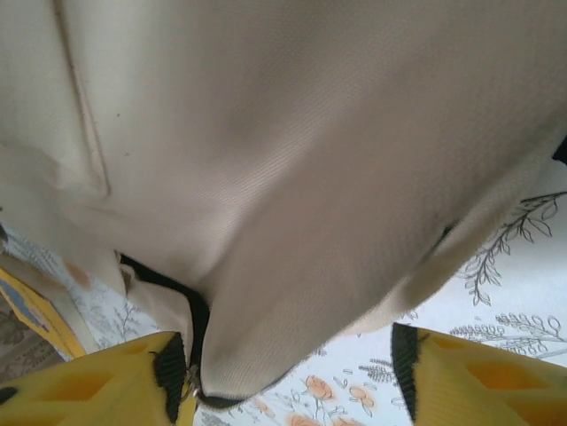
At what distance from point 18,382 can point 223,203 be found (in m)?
0.079

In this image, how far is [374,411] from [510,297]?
103mm

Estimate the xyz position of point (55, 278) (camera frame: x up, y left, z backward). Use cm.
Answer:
(-7.0, 24.6, -36.5)

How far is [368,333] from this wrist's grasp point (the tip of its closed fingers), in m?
0.068

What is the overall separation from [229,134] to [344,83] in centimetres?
4.3

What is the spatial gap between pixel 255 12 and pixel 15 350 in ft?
2.477

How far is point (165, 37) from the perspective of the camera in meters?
0.111

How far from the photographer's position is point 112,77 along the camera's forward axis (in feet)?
0.425

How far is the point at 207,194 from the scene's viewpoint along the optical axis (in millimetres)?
133

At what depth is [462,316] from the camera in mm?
120

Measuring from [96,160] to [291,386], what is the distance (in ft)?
0.541

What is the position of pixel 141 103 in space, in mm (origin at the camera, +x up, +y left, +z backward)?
(41, 54, -129)

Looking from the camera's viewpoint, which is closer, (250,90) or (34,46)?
(250,90)

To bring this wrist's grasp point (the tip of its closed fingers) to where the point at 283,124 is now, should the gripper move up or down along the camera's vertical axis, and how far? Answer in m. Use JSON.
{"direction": "up", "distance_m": 0.062}

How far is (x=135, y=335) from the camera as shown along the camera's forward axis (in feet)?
1.034

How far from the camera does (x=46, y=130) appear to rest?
15.4 cm

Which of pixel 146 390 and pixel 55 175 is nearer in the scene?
pixel 146 390

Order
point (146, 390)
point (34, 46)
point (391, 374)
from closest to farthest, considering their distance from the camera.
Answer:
point (146, 390) → point (34, 46) → point (391, 374)

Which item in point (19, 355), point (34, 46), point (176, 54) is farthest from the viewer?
point (19, 355)

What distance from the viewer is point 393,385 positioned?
15.7 cm

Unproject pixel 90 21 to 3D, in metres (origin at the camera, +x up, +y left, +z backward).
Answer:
(0.067, 0.069, -0.120)

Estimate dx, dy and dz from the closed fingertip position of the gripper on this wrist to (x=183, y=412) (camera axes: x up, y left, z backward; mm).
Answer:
(-36, 38, -30)

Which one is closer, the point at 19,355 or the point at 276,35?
the point at 276,35

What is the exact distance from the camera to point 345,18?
0.272ft

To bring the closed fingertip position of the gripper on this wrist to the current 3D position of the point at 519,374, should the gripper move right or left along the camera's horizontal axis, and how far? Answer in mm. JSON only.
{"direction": "right", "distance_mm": 44}

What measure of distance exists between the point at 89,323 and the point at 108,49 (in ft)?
1.156

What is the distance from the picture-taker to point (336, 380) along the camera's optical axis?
0.588ft
